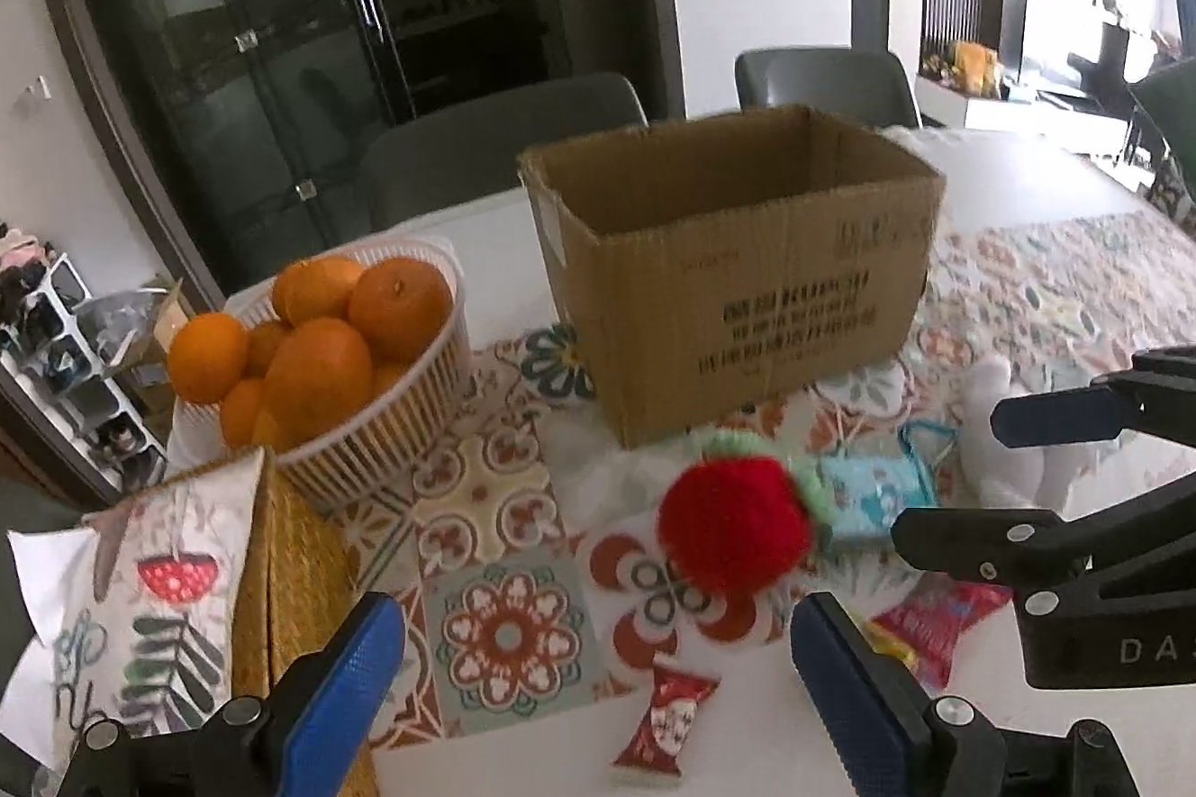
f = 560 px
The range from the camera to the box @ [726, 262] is 25 cm.
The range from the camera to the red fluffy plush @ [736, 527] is 24 cm.
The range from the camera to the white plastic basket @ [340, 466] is 31 cm.
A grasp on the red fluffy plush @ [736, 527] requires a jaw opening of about 7 cm.
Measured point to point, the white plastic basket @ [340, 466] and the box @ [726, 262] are 25 cm apart.
